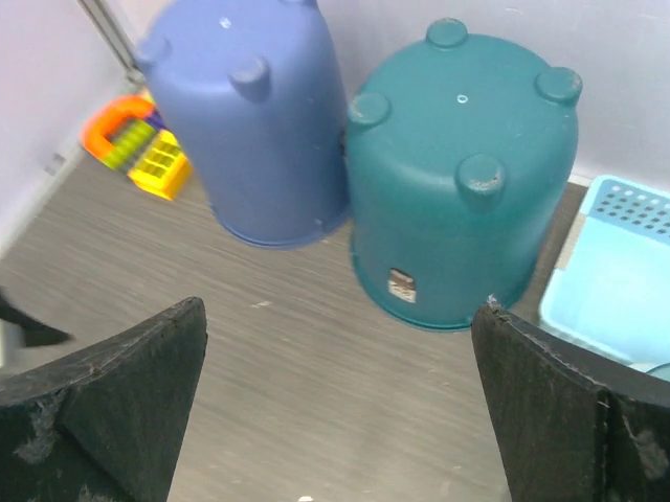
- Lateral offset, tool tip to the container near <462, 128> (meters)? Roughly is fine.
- Something like 0.10 meters right.
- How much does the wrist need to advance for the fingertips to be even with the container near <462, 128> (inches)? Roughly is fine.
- It's 9 inches.
